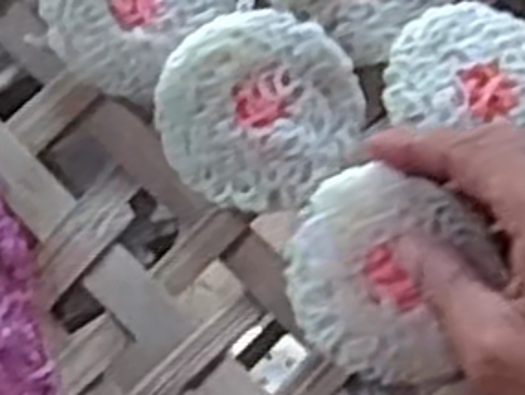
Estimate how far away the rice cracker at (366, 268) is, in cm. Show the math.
Opposite edges: (314, 192), (502, 284)
Actual size ≈ 7.6 cm
Apparent size = sqrt((502 - 314)^2 + (284 - 192)^2) = 209 px
Focal length ≈ 1260 px
Distance = focal length * actual size / apparent size = 1260 * 7.6 / 209 = 45.8 cm
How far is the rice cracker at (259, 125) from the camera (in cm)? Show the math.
Opposite edges: (154, 112), (366, 112)
Actual size ≈ 8.3 cm
Apparent size = 366 - 154 = 212 px
Distance = focal length * actual size / apparent size = 1260 * 8.3 / 212 = 49.3 cm
